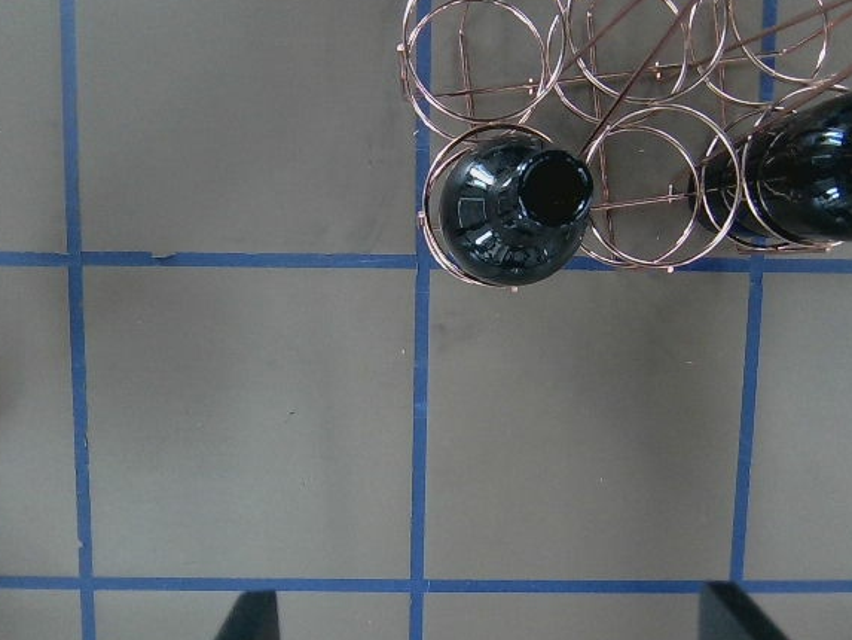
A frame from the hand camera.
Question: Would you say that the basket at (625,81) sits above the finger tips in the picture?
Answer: yes

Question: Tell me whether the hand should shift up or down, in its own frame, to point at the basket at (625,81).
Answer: up

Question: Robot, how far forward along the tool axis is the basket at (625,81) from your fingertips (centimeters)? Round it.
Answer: 33 cm

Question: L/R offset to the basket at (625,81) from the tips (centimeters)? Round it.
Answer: 12 cm right

